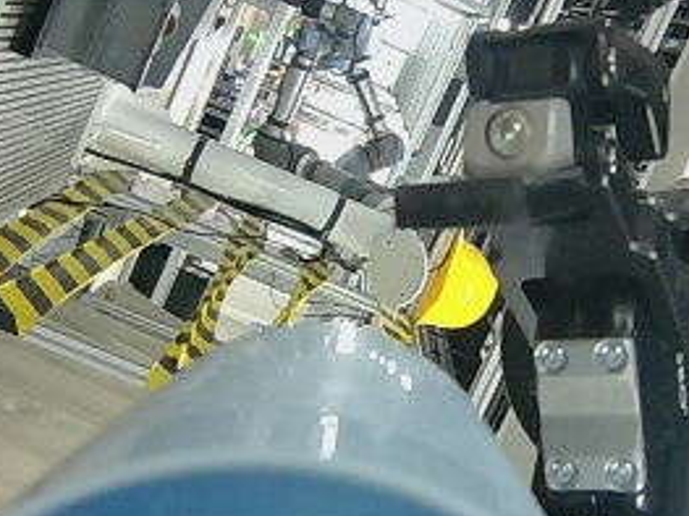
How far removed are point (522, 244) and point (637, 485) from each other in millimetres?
52

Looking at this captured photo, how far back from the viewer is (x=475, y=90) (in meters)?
0.228

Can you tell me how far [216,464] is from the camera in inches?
5.20

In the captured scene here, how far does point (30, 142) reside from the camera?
2.478 m

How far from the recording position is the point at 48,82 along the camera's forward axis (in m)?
2.395

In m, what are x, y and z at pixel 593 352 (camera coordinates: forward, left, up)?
(0.237, -0.049, -0.019)

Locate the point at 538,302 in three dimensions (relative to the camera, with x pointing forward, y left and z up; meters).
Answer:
(0.244, -0.039, -0.009)

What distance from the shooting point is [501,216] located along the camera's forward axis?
223mm

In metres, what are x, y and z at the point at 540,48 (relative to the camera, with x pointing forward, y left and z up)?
(0.222, -0.036, 0.039)

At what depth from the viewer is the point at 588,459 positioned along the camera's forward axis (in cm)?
23.8

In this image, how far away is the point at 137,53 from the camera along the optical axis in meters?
2.046

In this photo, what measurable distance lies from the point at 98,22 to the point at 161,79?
0.681 ft

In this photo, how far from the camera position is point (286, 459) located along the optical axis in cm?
13.2

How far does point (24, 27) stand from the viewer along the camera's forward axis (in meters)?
2.047
